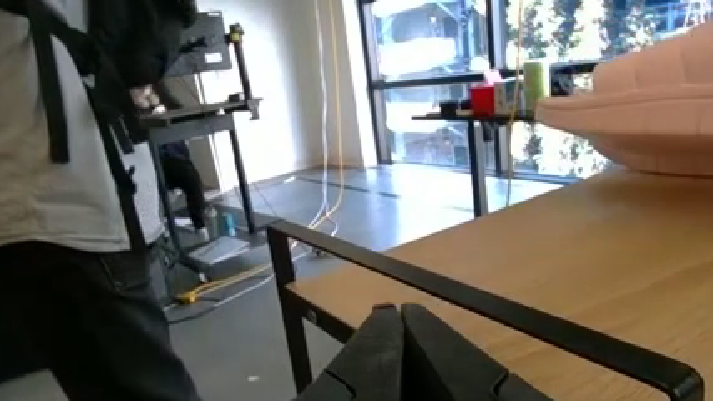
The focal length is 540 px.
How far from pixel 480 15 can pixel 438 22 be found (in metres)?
0.337

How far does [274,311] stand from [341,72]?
106.66 inches

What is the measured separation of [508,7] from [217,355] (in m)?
2.860

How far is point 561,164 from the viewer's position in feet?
11.667

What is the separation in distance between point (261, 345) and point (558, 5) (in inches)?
106.99

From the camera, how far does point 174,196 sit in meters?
3.447

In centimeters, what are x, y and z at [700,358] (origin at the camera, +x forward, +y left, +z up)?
(16.5, -10.7, -4.9)

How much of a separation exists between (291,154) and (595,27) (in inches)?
98.23

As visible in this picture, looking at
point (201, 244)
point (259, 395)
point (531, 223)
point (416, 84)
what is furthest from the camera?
point (416, 84)

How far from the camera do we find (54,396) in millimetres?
1856

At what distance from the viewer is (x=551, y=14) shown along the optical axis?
3.425 metres

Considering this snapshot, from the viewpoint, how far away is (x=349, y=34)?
450.8cm

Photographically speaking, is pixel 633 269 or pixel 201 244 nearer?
pixel 633 269

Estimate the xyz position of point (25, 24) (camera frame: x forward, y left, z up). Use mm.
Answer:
(643, 391, 208)

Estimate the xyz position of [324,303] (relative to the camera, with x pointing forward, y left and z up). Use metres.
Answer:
(0.245, 0.015, -0.047)

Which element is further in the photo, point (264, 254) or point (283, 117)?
point (283, 117)

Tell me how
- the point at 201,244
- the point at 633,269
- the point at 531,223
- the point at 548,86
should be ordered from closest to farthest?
1. the point at 633,269
2. the point at 531,223
3. the point at 548,86
4. the point at 201,244

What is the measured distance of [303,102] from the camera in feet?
15.125

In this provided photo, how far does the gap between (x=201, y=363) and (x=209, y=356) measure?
4.5cm

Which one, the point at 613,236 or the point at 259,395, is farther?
the point at 259,395

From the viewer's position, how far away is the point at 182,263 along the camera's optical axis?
296.9cm

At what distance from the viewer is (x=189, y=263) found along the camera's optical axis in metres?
2.909

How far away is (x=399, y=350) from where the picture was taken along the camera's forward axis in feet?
0.267
